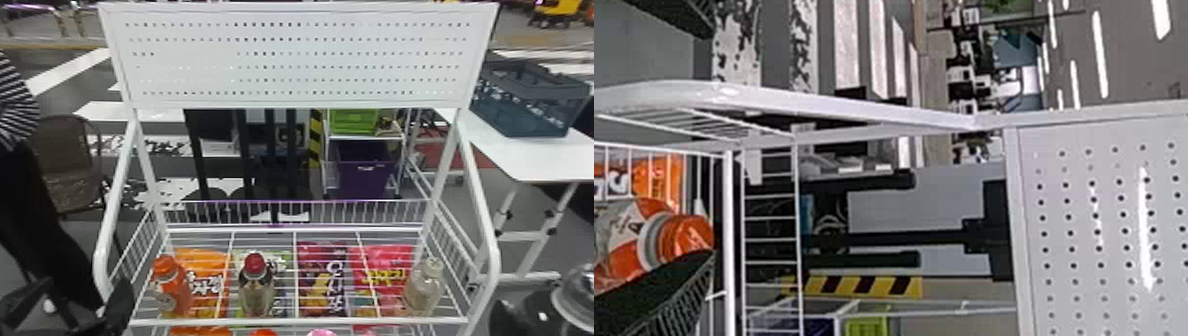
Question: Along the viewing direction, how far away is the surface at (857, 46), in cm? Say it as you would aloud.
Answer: Three hundred ninety-one centimetres.

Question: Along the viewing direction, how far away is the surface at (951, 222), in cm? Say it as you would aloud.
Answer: Two hundred fourteen centimetres.

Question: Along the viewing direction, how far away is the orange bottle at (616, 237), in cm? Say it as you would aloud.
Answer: Twenty-seven centimetres.

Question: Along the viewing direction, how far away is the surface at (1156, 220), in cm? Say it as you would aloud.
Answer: Forty-one centimetres.

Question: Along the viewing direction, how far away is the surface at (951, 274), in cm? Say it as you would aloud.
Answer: Two hundred eleven centimetres.

